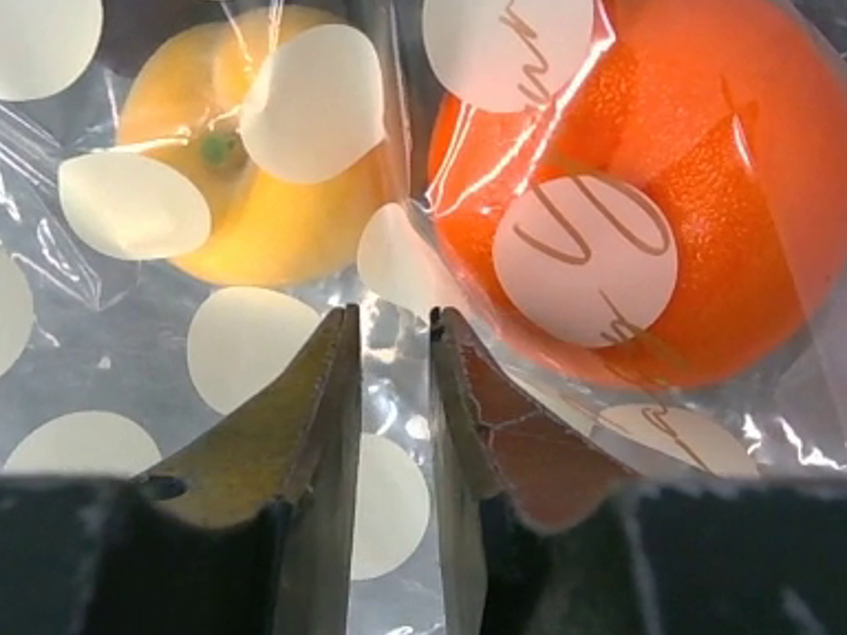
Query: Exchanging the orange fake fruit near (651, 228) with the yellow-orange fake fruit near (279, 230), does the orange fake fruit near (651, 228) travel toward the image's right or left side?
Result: Left
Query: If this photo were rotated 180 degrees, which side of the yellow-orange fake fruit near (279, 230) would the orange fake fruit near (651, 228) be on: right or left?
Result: Left
